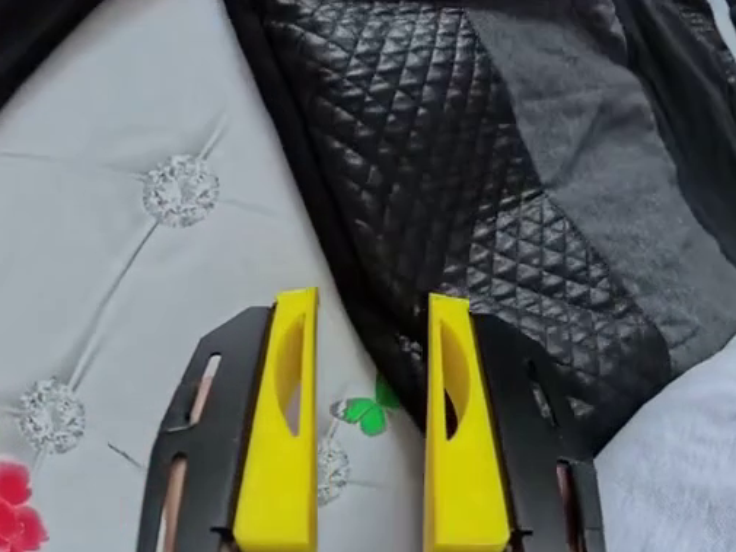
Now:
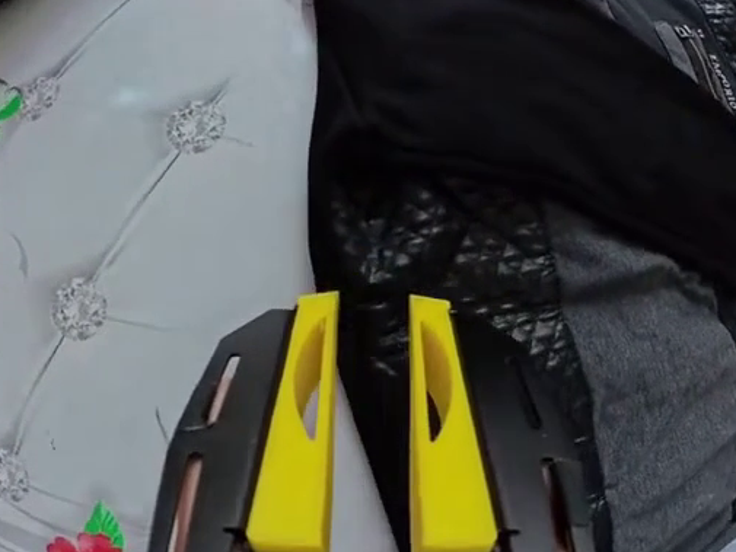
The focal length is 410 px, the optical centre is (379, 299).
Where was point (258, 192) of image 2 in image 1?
[163, 23]
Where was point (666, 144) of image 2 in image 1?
[585, 6]
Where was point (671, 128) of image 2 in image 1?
out of view
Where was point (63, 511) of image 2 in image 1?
out of view
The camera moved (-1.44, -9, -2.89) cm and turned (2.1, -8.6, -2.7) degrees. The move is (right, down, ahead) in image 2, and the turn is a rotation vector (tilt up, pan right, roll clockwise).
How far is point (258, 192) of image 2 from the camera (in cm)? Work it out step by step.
In image 1: (163, 23)
Lens distortion: too large to triangulate
Depth: about 23.1 cm
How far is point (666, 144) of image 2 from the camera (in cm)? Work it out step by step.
In image 1: (585, 6)
Lens distortion: too large to triangulate
Depth: about 25.2 cm
